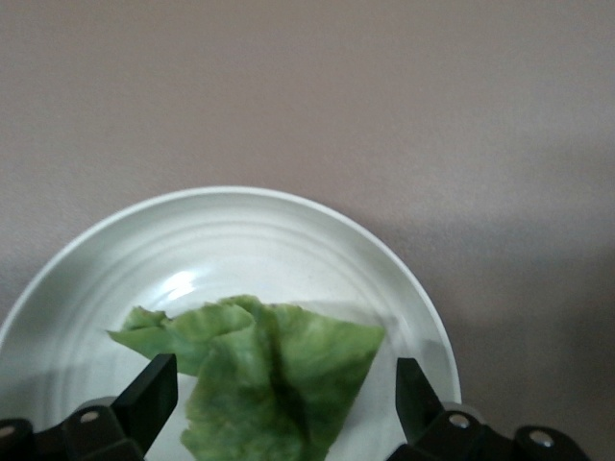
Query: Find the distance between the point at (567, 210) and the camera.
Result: roughly 0.192 m
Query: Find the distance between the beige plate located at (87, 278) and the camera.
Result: roughly 0.159 m
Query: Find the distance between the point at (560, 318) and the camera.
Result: roughly 0.190 m
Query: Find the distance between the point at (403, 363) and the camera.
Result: roughly 0.143 m
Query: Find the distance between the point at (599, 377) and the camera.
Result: roughly 0.191 m
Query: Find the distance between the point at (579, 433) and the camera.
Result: roughly 0.190 m
